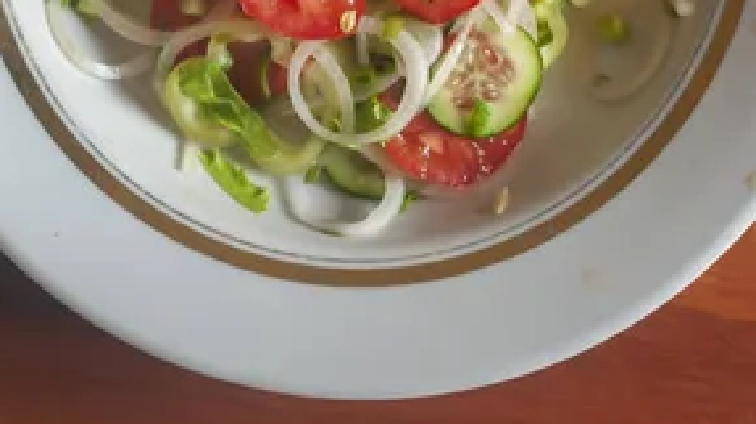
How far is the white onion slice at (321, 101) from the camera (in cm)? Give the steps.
Edge pixels: (321, 41), (321, 139)
Real size ≈ 2.2 cm
Size in pixels = 139 - 41 = 98 px
Focal length ≈ 2850 px
Distance = focal length × real size / size in pixels = 2850 × 2.2 / 98 = 64.0 cm
